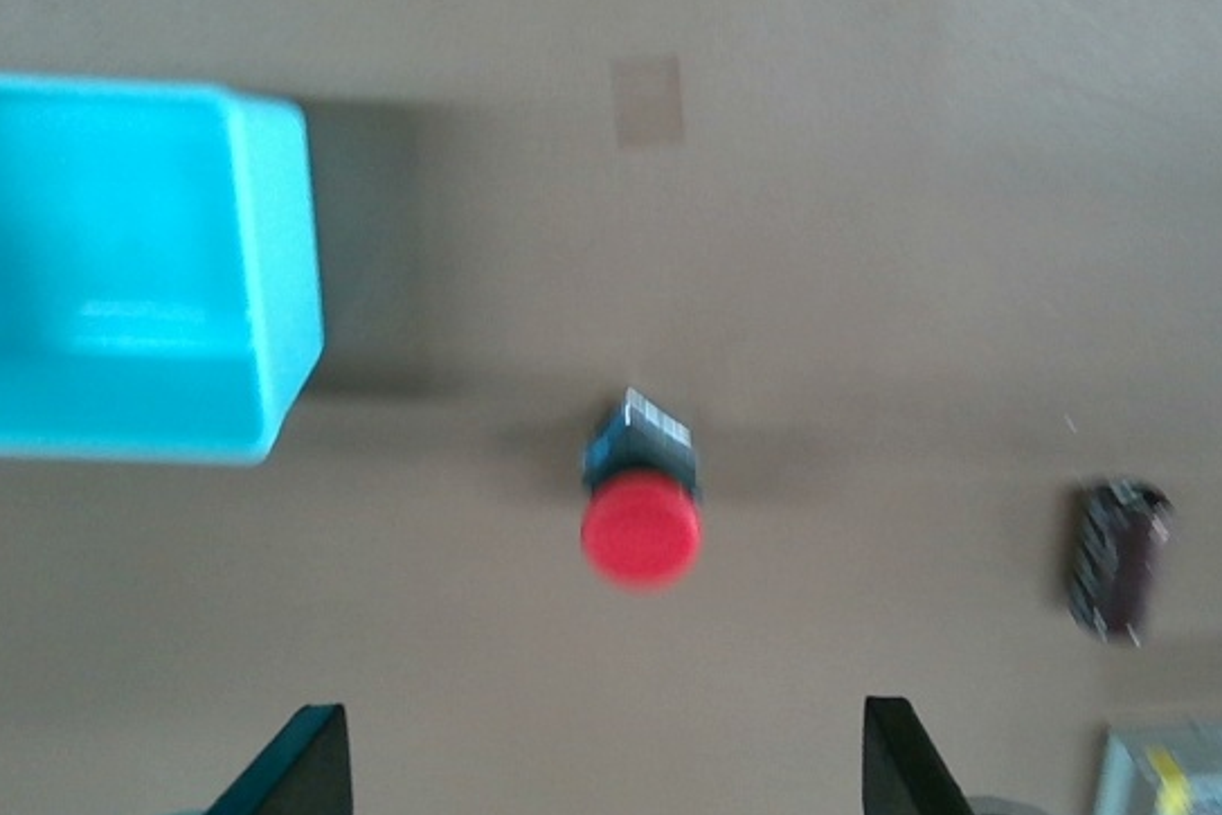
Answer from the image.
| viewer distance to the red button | 11 inches |
